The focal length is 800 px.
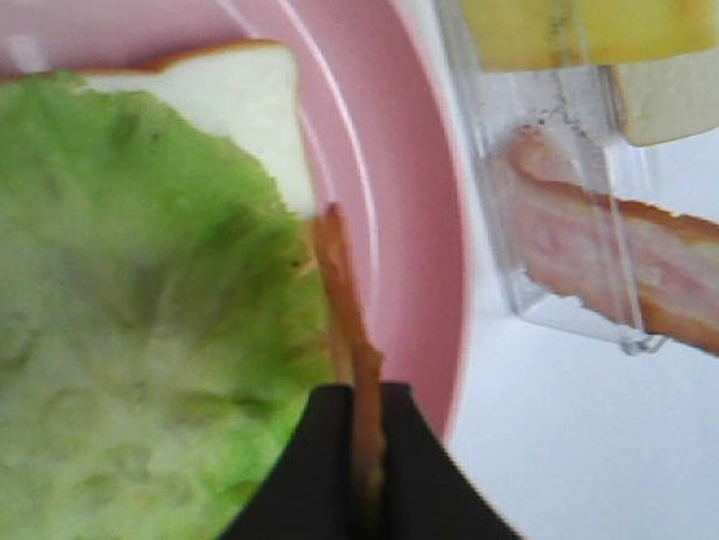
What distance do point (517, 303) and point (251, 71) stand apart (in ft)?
0.506

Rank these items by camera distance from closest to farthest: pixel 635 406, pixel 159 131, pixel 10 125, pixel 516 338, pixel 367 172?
1. pixel 10 125
2. pixel 159 131
3. pixel 367 172
4. pixel 516 338
5. pixel 635 406

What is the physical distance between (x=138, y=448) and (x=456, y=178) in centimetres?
11.0

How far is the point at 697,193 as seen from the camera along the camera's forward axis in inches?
14.30

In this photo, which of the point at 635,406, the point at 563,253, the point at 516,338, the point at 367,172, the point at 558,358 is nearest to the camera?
the point at 367,172

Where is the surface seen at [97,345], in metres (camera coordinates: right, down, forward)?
(-0.050, 0.014, 0.152)

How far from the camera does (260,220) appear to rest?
0.569ft

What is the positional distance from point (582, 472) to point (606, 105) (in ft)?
0.508

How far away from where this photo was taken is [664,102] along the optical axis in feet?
1.068

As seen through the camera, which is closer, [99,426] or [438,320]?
[99,426]

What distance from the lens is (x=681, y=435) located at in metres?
0.409

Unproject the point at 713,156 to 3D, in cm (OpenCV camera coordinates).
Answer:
(15.4, -5.0, 34.9)

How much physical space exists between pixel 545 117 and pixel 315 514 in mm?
196

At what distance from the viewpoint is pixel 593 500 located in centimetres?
34.8

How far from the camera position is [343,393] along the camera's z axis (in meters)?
0.113

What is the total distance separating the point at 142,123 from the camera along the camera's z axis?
0.515 ft

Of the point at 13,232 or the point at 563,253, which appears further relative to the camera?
the point at 563,253

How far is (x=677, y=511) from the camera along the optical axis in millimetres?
407

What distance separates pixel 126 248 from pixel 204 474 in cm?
5.2

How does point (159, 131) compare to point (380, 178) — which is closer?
point (159, 131)

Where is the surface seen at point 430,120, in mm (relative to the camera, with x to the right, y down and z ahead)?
(19, -40, 214)

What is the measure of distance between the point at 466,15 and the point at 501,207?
6.8 cm

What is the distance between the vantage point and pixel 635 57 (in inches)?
8.80
